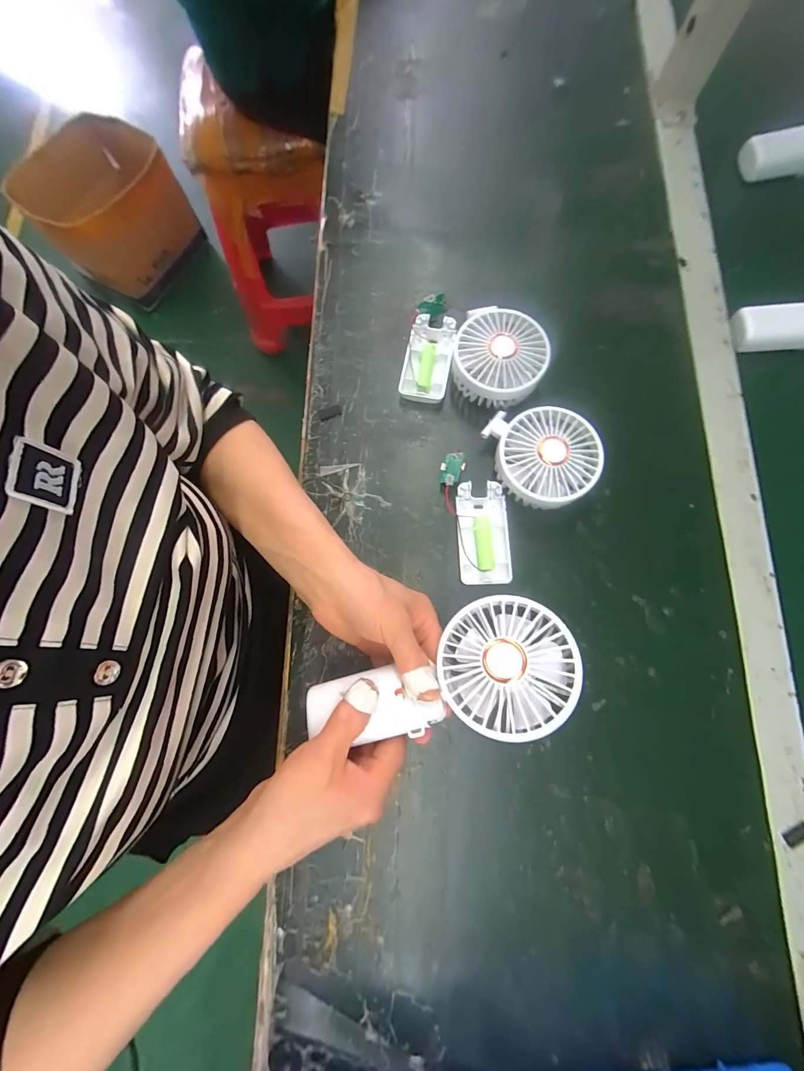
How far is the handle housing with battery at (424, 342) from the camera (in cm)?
38.2
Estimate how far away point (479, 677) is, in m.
0.24
